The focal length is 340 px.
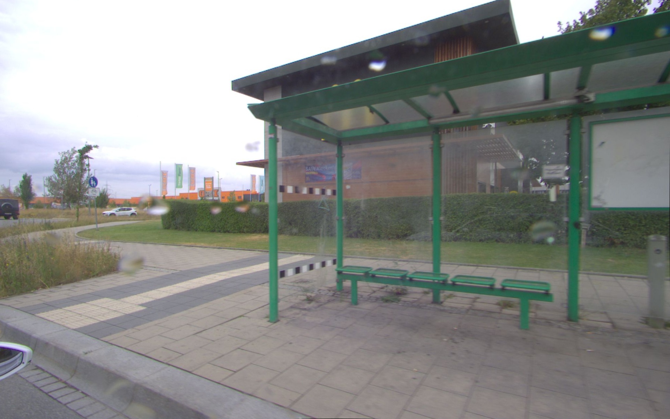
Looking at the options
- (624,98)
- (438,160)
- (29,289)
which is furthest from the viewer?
(29,289)

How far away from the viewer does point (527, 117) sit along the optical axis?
156 inches

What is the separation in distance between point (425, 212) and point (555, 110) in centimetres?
739

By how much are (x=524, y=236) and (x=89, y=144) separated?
30170 millimetres

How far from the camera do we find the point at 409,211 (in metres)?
11.2

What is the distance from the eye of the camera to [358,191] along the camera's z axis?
19.2 meters

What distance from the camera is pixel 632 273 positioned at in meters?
5.76

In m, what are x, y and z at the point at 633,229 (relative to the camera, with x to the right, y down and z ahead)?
(7.20, 0.31, 8.29)

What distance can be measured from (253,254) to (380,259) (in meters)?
3.57

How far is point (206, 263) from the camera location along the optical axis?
7.99m

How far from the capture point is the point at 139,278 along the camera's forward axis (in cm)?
666

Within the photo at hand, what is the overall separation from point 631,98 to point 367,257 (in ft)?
18.3

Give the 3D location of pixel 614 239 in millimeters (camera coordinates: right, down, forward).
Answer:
(6911, 545, 8477)

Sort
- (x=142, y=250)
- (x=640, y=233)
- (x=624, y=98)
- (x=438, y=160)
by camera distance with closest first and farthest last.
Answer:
(x=624, y=98), (x=438, y=160), (x=640, y=233), (x=142, y=250)

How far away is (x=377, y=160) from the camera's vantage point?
18.5m

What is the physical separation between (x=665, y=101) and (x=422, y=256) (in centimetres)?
518

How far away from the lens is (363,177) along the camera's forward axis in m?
19.0

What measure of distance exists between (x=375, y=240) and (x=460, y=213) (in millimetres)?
2882

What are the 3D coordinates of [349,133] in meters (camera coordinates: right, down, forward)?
(0.20, -1.15, 4.99)

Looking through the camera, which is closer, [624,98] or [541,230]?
[624,98]

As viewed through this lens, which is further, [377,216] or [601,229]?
[377,216]

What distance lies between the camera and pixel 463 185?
16124 mm

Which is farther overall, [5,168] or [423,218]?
[5,168]
